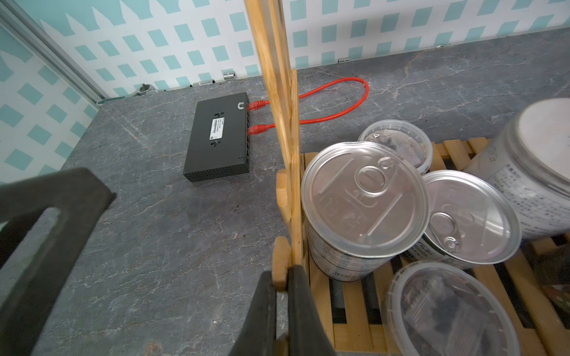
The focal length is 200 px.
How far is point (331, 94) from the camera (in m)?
0.383
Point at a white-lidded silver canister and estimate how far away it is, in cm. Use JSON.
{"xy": [363, 189], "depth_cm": 13.3}
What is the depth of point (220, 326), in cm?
22.2
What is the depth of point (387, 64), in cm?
40.3
